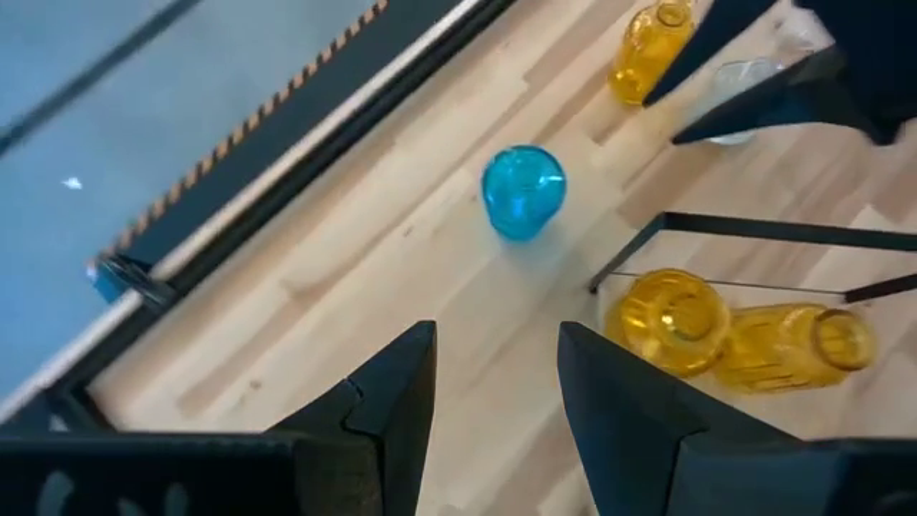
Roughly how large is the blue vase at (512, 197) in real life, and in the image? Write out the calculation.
Physical span ≈ 7.4 cm
Endpoints: (490, 220), (553, 157)
Apparent span = √((553 − 490)² + (220 − 157)²) = 89 px
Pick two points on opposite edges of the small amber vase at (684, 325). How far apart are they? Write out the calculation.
Physical span ≈ 7.0 cm
Endpoints: (627, 292), (721, 347)
Apparent span = √((721 − 627)² + (347 − 292)²) = 109 px
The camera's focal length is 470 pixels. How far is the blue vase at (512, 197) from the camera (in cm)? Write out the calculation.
Depth = focal length × physical span ÷ apparent span = 470 × 7.4 ÷ 89 = 39.1 cm
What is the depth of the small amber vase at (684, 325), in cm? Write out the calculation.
Depth = focal length × physical span ÷ apparent span = 470 × 7.0 ÷ 109 = 30.2 cm
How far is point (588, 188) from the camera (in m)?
0.46
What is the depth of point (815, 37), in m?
0.45
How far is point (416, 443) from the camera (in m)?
0.08
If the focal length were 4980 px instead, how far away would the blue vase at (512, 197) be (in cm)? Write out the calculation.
Depth = focal length × physical span ÷ apparent span = 4980 × 7.4 ÷ 89 = 414.1 cm
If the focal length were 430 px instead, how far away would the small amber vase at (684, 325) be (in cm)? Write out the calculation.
Depth = focal length × physical span ÷ apparent span = 430 × 7.0 ÷ 109 = 27.6 cm
